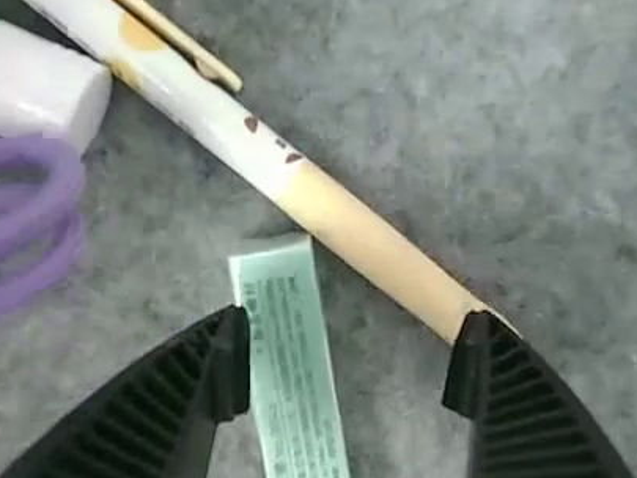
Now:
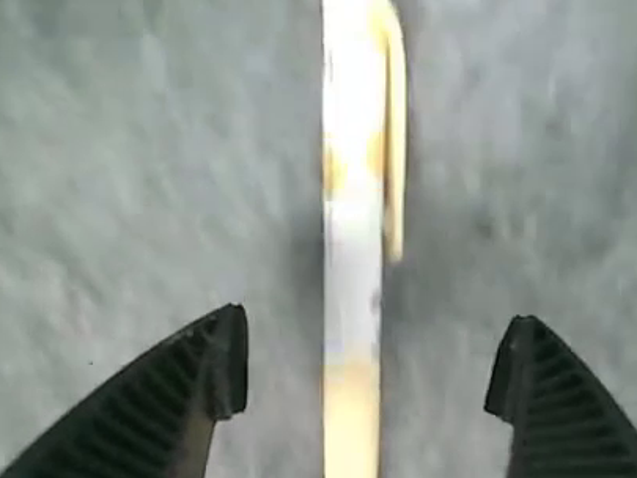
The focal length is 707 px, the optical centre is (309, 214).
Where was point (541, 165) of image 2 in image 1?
out of view
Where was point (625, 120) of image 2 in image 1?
out of view
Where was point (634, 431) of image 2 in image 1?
on the gripper
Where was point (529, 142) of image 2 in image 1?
out of view
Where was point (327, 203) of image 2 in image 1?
moved
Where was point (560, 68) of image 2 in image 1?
out of view
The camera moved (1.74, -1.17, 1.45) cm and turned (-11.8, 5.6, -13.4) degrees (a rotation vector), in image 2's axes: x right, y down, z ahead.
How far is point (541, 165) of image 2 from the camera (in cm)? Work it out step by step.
Match in image 1: out of view, so can't triangulate
Depth by eye ≈ 13.4 cm
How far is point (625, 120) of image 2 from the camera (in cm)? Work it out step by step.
Match in image 1: out of view, so can't triangulate
Depth by eye ≈ 13.2 cm
